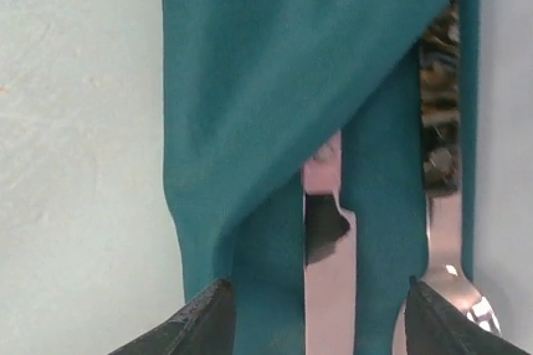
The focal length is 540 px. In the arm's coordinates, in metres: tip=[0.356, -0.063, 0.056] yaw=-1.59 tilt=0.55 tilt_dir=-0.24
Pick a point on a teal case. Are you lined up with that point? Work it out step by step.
Teal case: pixel (300, 11)
Going straight down, the gripper lands at: (309, 256)
Error right in the picture ≈ -0.002 m
Error up in the picture ≈ 0.072 m
Picture right, in the arm's axes = (cos(yaw), sin(yaw)) = (cos(-1.59), sin(-1.59)) = (-0.019, -1.000)
Picture up, in the arm's axes = (-sin(yaw), cos(yaw)) = (1.000, -0.019)
Move = error right × picture right + error up × picture up = -0.002 × (-0.019, -1.000) + 0.072 × (1.000, -0.019) = (0.072, 0.001) m
Target = tip + move = (0.356, -0.063) + (0.072, 0.001) = (0.428, -0.062) m
Distance to move = √(0.072² + 0.001²) = 0.072 m
Lined up (within 0.02 m)? 0.072 ≥ 0.02, so no
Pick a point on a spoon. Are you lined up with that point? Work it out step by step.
Spoon: pixel (439, 44)
Going straight down, the gripper lands at: (309, 256)
Error right in the picture ≈ 0.038 m
Error up in the picture ≈ 0.064 m
Picture right, in the arm's axes = (cos(yaw), sin(yaw)) = (cos(-1.59), sin(-1.59)) = (-0.019, -1.000)
Picture up, in the arm's axes = (-sin(yaw), cos(yaw)) = (1.000, -0.019)
Move = error right × picture right + error up × picture up = 0.038 × (-0.019, -1.000) + 0.064 × (1.000, -0.019) = (0.063, -0.039) m
Target = tip + move = (0.356, -0.063) + (0.063, -0.039) = (0.419, -0.102) m
Distance to move = √(0.063² + (-0.039)²) = 0.074 m
Lined up (within 0.02 m)? 0.074 ≥ 0.02, so no
